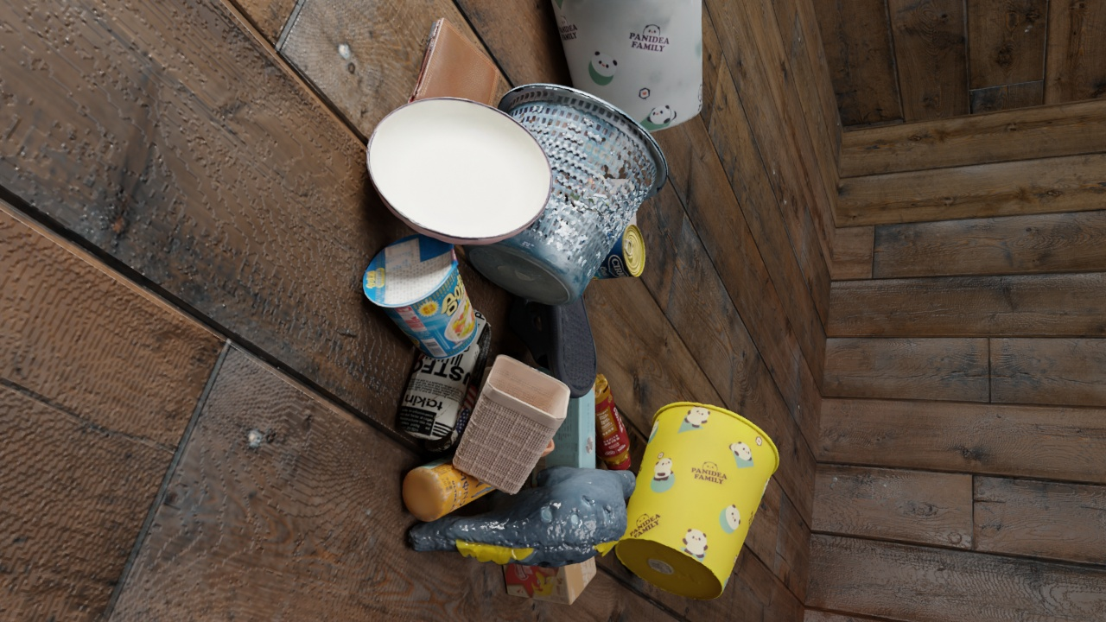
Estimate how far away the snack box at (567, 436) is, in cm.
108.1
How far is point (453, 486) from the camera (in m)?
0.86
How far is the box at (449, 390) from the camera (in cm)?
88.3
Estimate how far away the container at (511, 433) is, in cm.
85.3
